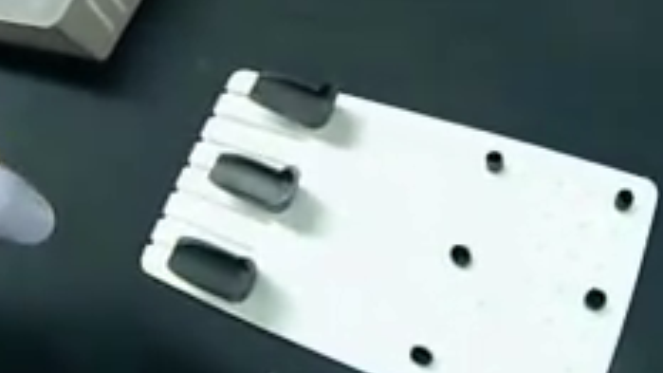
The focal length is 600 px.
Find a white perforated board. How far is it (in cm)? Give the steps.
Location: (359, 283)
Opposite edges: (357, 368), (440, 119)
Apparent size = √((440 − 357)² + (368 − 119)²) = 262 px
Actual size ≈ 15.8 cm
Distance = focal length × actual size / apparent size = 600 × 15.8 / 262 = 36.2 cm
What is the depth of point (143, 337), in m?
0.383
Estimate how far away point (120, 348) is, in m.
0.386
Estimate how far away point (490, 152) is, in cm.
34.1
